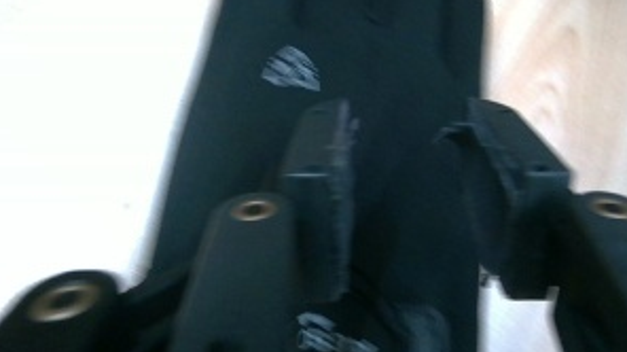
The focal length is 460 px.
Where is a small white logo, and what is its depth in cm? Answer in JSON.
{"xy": [289, 71], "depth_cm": 17.3}
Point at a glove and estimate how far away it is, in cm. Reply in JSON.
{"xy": [346, 26], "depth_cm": 18.7}
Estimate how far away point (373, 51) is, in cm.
18.5
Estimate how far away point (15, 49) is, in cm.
16.5
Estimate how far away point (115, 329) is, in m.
0.059
